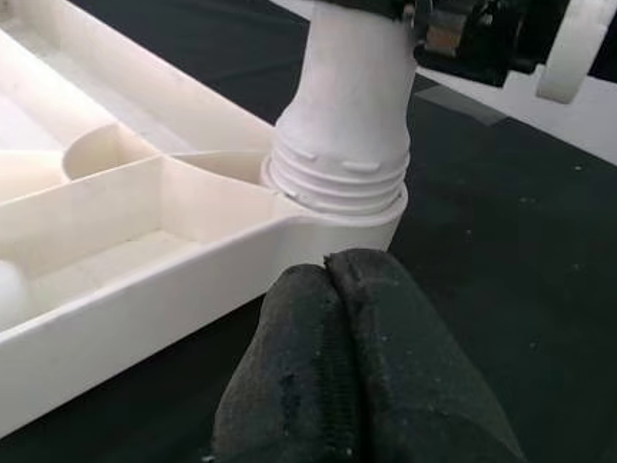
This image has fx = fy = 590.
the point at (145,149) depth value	228 mm.
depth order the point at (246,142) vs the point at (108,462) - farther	The point at (246,142).
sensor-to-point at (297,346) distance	70 mm.
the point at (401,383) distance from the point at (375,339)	7 mm.
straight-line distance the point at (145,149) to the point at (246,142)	54 mm.
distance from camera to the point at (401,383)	64 mm.
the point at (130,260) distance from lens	226 mm.
